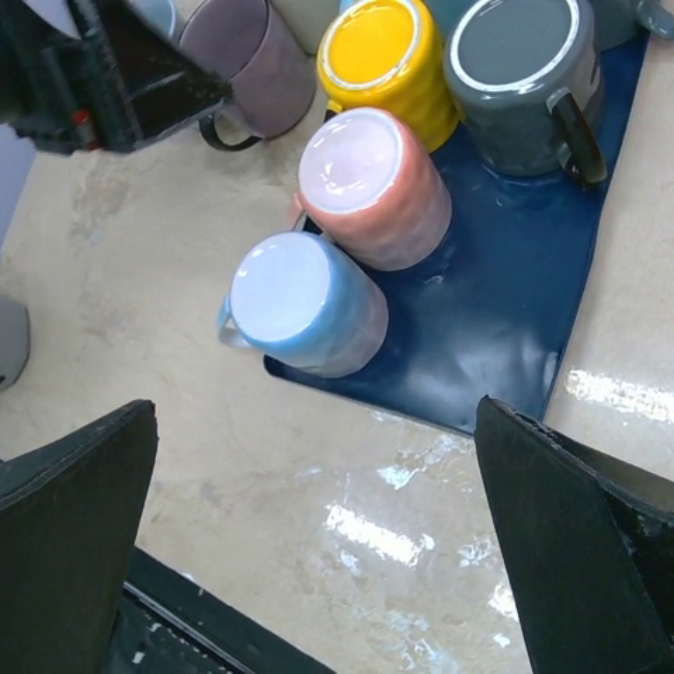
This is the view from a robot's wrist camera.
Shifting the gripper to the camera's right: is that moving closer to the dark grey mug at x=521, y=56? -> Yes.
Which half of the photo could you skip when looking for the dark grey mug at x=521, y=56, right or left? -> Left.
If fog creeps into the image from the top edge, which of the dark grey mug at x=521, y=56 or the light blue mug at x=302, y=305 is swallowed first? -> The dark grey mug.
